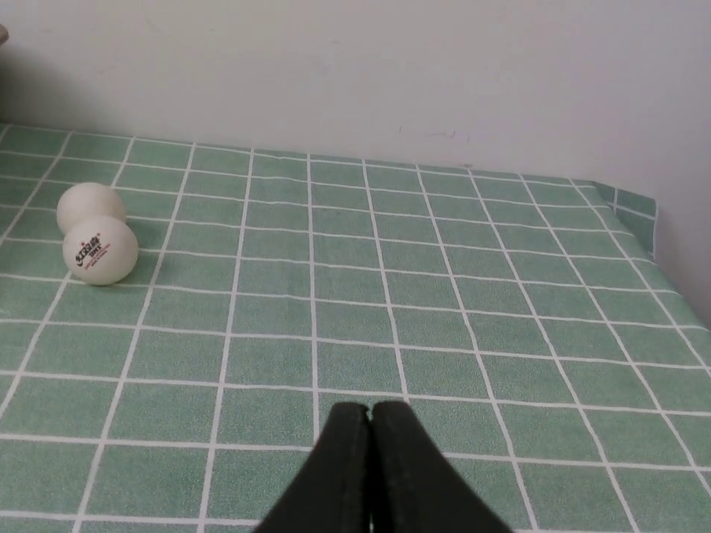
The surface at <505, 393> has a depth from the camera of thirty-six centimetres.
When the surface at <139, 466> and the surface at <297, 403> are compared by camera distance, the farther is the surface at <297, 403>.
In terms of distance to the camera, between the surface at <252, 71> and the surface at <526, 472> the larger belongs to the surface at <252, 71>.
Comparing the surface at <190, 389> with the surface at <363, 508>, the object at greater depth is the surface at <190, 389>.
